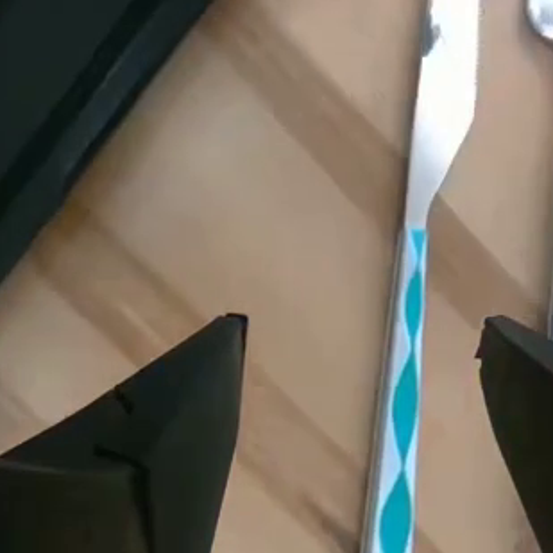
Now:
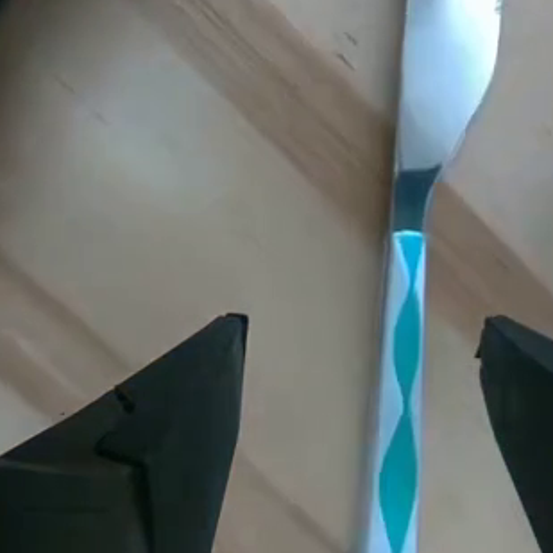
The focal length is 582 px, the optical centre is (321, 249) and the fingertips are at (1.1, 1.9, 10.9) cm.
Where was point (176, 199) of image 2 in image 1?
[252, 203]
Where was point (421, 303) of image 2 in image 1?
[423, 277]
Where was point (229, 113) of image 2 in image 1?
[293, 144]
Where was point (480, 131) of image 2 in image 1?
[462, 161]
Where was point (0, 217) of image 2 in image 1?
[125, 217]
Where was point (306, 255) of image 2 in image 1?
[343, 242]
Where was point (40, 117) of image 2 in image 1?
[163, 147]
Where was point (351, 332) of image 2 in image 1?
[373, 297]
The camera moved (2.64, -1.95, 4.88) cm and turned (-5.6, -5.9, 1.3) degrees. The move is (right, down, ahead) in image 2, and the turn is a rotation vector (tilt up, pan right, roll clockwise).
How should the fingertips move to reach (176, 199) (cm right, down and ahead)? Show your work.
Match in image 1: (252, 203)
Lens distortion: small
With the camera's turn undone = (252, 203) rotated by (5.6, 5.9, -1.3) degrees = (310, 147)
Disparity in x = 310 - 176 = 134 px
Pixels from centre = 310 - 321 = -11 px
Depth = (focal length * move right - pixels from centre * move ahead) / disparity = (582 * 2.64 - (-11) * 4.88) / 134 = (1536.48 - (-53.68)) / 134 = 1590.16 / 134 = 11.9 cm
Right of the camera = (x - centre x) * depth / focal length = (176 - 321) * 11.9 / 582 = -3.0 cm
Down from the camera = (y - centre y) * depth / focal length = (199 - 249) * 11.9 / 582 = -1.0 cm
Offset = (right, down, depth) - fingertips = (-3.0, -1.0, 11.9) - (1.1, 1.9, 10.9) = (-4.1, -2.9, 1.0) cm
Between the fingers? no
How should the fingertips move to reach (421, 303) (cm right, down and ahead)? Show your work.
Match in image 1: (423, 277)
Lens distortion: small
With the camera's turn undone = (423, 277) rotated by (5.6, 5.9, -1.3) degrees = (486, 217)
Disparity in y = 217 - 303 = -86 px
Pixels from centre = 217 - 249 = -32 px
Depth = (focal length * move down - pixels from centre * move ahead) / disparity = (582 * (-1.95) - (-32) * 4.88) / (-86) = (-1134.9 - (-156.16)) / (-86) = -978.74 / (-86) = 11.4 cm
Right of the camera = (x - centre x) * depth / focal length = (421 - 321) * 11.4 / 582 = 2.0 cm
Down from the camera = (y - centre y) * depth / focal length = (303 - 249) * 11.4 / 582 = 1.1 cm
Offset = (right, down, depth) - fingertips = (2.0, 1.1, 11.4) - (1.1, 1.9, 10.9) = (0.9, -0.8, 0.5) cm
Between the fingers? maybe
